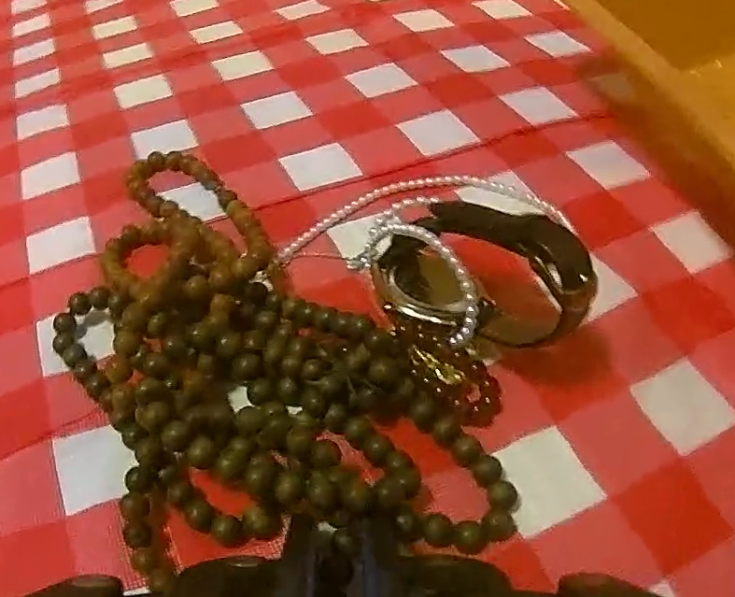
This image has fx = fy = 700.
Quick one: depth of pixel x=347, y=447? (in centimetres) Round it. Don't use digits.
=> nineteen centimetres
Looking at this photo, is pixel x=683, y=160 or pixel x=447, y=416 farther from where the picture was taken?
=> pixel x=683, y=160
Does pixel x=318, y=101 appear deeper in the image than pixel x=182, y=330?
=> yes
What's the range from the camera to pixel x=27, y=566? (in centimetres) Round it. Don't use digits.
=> sixteen centimetres
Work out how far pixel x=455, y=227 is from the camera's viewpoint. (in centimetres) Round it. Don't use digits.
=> nineteen centimetres
